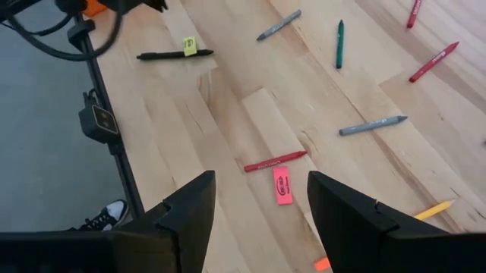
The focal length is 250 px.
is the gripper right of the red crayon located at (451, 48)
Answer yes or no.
No

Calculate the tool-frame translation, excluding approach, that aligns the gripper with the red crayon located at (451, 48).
28.5 cm to the right; 5.4 cm up

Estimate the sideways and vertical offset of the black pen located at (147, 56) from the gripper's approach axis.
18.1 cm to the left; 3.9 cm up

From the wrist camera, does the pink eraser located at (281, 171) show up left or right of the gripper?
Right

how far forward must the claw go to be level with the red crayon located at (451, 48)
26.9 cm

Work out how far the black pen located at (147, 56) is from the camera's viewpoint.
44.5 cm

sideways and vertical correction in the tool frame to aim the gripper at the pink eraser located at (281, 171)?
4.3 cm to the right; 10.1 cm down

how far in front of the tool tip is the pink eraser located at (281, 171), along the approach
19.7 cm

